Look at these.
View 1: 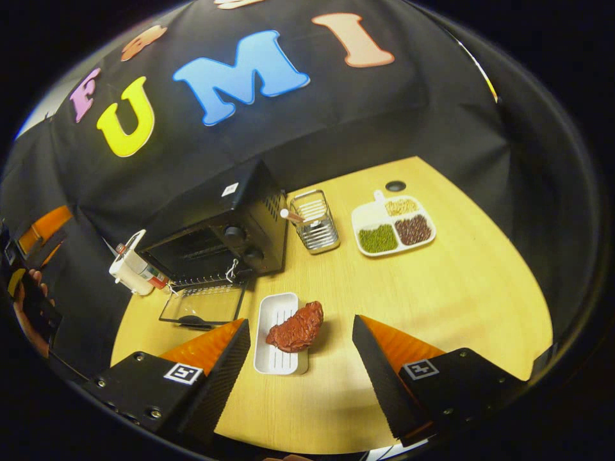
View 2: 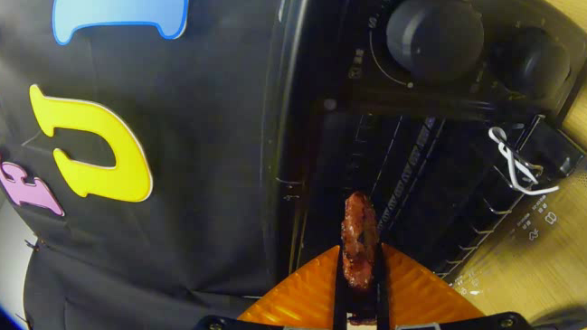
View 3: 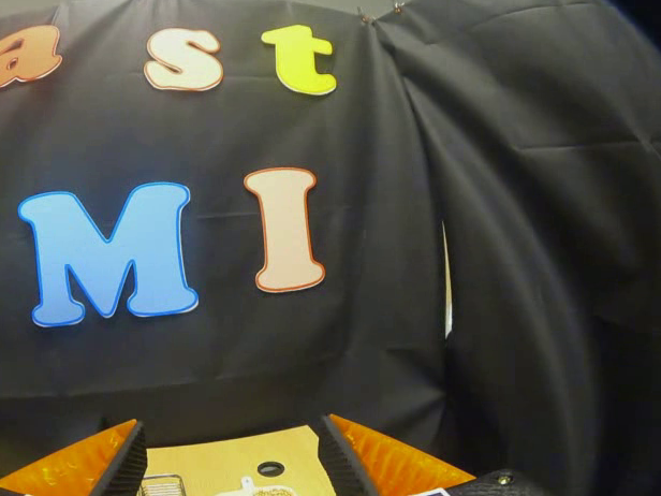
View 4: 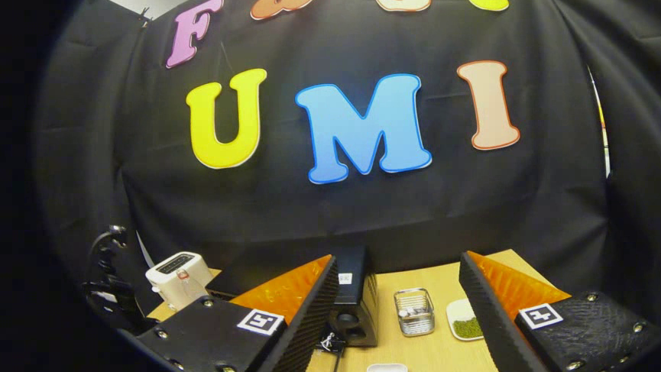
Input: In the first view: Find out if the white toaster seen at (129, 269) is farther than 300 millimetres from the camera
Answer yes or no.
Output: Yes
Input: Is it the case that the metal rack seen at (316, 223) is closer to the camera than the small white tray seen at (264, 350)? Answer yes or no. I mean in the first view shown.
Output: No
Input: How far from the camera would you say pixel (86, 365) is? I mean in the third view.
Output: Close to 507 millimetres.
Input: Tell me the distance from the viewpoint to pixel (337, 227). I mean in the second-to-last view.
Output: Somewhere near 789 millimetres.
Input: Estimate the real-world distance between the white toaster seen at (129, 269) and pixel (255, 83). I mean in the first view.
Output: 743 millimetres or so.
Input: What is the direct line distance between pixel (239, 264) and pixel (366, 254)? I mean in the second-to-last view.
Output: Around 298 millimetres.
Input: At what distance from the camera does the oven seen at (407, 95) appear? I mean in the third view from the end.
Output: 110 millimetres, roughly.
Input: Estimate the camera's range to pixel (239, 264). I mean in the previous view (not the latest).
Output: The camera is 675 millimetres from pixel (239, 264).
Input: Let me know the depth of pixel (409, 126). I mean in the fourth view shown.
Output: Estimated at 604 millimetres.
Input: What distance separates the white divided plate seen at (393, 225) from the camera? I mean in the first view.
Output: Roughly 386 millimetres from the viewpoint.
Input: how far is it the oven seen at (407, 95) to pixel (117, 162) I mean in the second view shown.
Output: approx 612 millimetres
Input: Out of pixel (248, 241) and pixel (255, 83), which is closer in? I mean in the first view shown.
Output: Looks like pixel (248, 241).
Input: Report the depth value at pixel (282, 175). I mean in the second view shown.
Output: I'd say 137 millimetres.
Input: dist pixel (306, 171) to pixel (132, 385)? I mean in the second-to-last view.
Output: 642 millimetres
